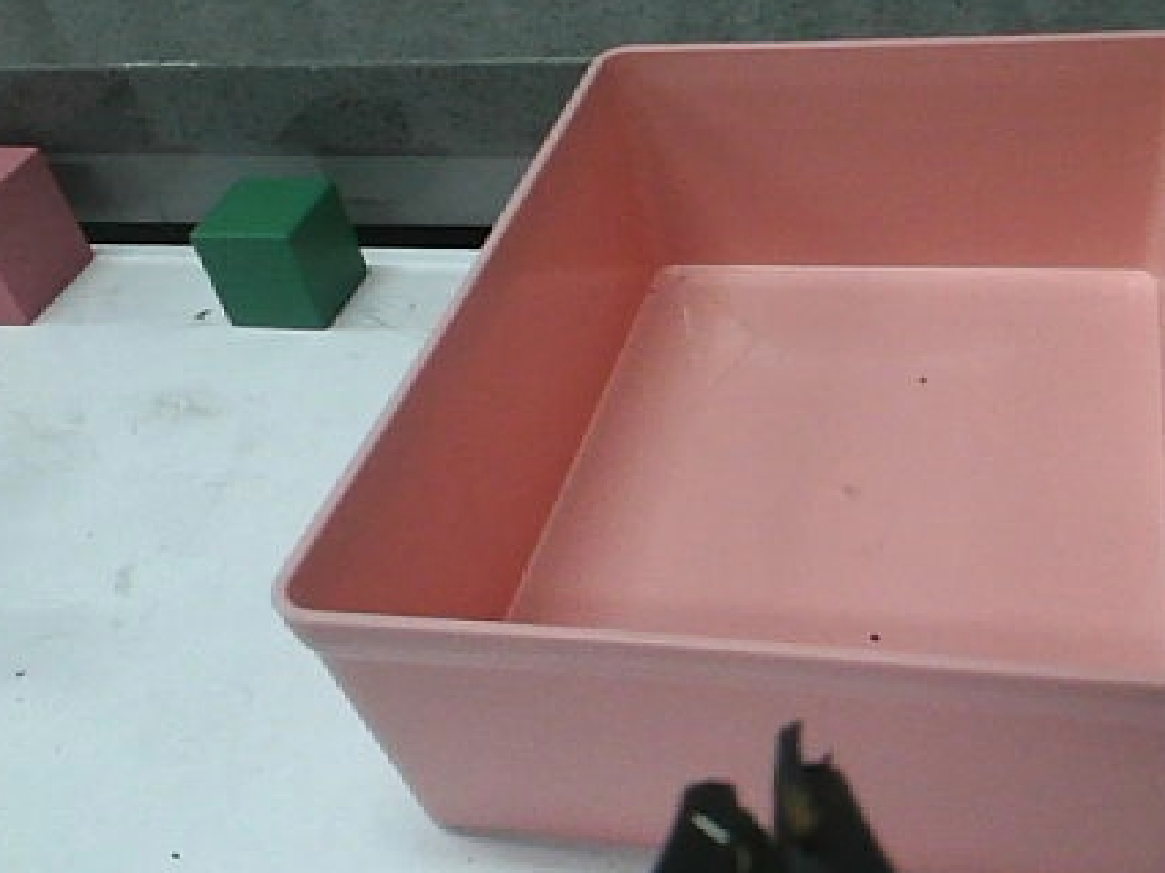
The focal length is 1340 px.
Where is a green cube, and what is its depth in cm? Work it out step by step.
Location: (280, 255)
Endpoints: (198, 253), (359, 253)
Apparent span = 359 − 198 = 161 px
Physical span ≈ 6.9 cm
Distance = focal length × physical span ÷ apparent span = 1340 × 6.9 ÷ 161 = 57.4 cm
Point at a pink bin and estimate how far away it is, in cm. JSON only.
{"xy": [827, 406], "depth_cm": 52.6}
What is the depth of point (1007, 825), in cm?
34.2
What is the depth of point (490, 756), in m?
0.366
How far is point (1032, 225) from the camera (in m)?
0.563
